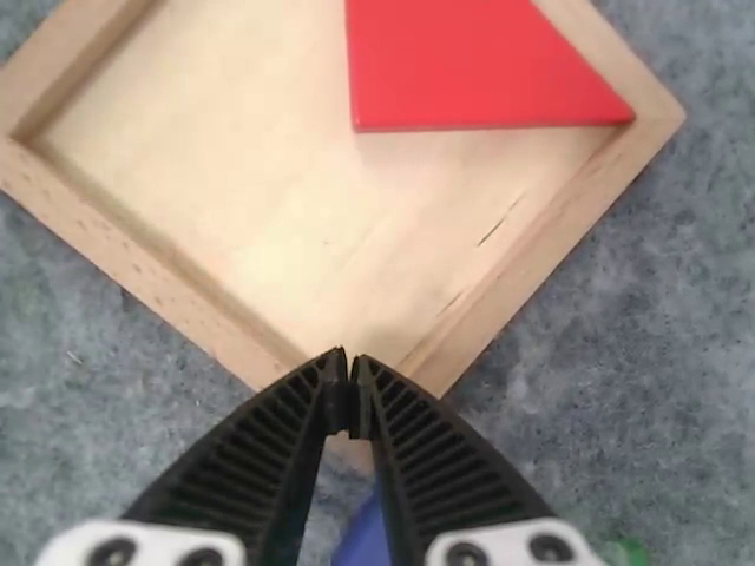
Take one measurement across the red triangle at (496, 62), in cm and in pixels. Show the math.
True span ~ 5.6 cm
Edges: (348, 66), (585, 60)
Span in the image = sqrt((585 - 348)**2 + (66 - 60)**2) = 237 px
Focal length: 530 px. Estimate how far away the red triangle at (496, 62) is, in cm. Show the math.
Distance = focal length * true span / span in the image = 530 * 5.6 / 237 = 12.5 cm
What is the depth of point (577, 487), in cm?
15.1
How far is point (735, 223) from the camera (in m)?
0.148
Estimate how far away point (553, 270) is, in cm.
14.2
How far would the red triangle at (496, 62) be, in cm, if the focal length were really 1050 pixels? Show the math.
Distance = focal length * true span / span in the image = 1050 * 5.6 / 237 = 24.8 cm
